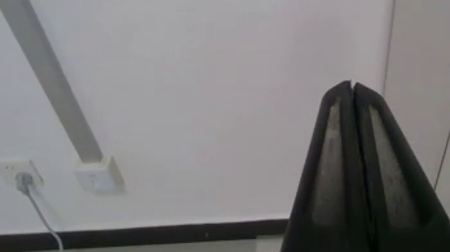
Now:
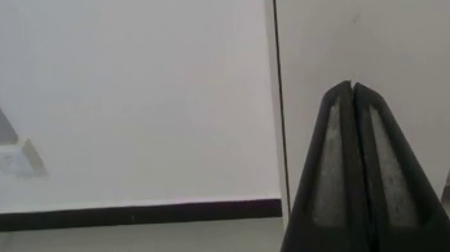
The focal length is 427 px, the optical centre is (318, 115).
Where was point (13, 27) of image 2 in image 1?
[115, 43]
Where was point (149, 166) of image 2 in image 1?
[233, 182]
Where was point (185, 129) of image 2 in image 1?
[276, 146]
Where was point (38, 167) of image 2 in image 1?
[119, 185]
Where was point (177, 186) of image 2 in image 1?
[258, 203]
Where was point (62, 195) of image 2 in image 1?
[140, 213]
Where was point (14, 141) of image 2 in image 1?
[99, 159]
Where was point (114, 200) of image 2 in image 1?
[192, 217]
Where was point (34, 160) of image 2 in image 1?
[117, 178]
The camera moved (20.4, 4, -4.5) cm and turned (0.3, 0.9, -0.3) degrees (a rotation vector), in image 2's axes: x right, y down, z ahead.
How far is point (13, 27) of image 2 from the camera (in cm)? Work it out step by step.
In image 1: (115, 43)
Lens distortion: small
Corrected for the turn = (115, 43) rotated by (-0.3, -0.9, 0.3) degrees = (107, 44)
Parallax in x = 107 - 13 = 94 px
Pixels from centre = 107 - 318 = -211 px
Depth = (focal length * move right - pixels from centre * move ahead) / parallax = (427 * 20.4 - (-211) * (-4.5)) / 94 = (8710.8 - 949.5) / 94 = 7761.3 / 94 = 82.6 cm
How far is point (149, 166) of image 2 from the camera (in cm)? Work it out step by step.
In image 1: (233, 182)
Lens distortion: small
Corrected for the turn = (233, 182) rotated by (-0.3, -0.9, 0.3) degrees = (226, 184)
Parallax in x = 226 - 149 = 77 px
Pixels from centre = 226 - 318 = -92 px
Depth = (focal length * move right - pixels from centre * move ahead) / parallax = (427 * 20.4 - (-92) * (-4.5)) / 77 = (8710.8 - 414) / 77 = 8296.8 / 77 = 107.8 cm
